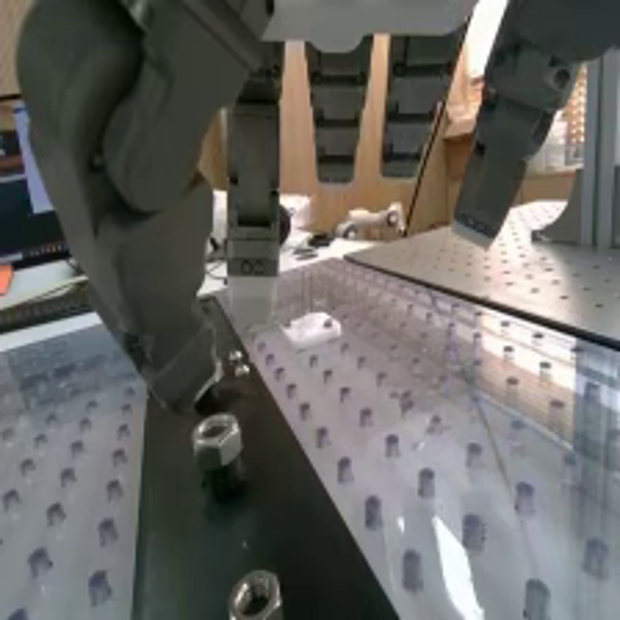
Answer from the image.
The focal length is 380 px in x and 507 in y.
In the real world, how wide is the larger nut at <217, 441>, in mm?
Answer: Roughly 18 mm
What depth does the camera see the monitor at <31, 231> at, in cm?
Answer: Roughly 96 cm
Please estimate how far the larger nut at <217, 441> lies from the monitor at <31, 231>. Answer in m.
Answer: Roughly 1.08 m
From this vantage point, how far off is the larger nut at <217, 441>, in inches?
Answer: Roughly 6 in
